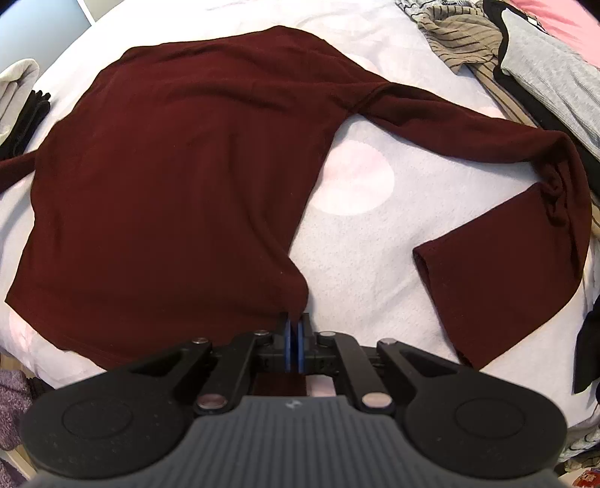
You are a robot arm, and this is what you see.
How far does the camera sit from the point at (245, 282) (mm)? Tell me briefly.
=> From where the picture was taken, the point at (245, 282) is about 176 millimeters away.
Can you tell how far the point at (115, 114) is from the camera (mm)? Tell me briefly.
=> The point at (115, 114) appears at a camera distance of 262 millimeters.
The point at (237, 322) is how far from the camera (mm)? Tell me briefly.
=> In camera coordinates, the point at (237, 322) has a depth of 164 millimeters.
